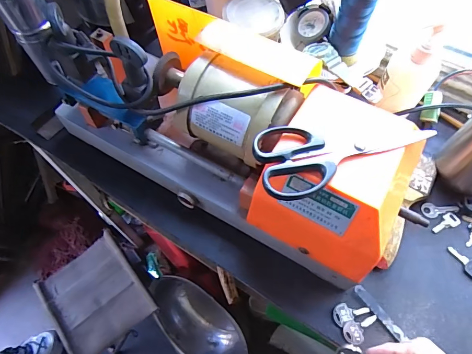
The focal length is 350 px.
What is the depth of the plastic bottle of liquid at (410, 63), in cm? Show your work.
Endpoints: (435, 25), (391, 112)
Real size: about 12.9 cm
Apparent size = sqrt((435 - 391)^2 + (112 - 25)^2) = 97 px
Distance from the camera = focal length * real size / apparent size = 350 * 12.9 / 97 = 46.5 cm
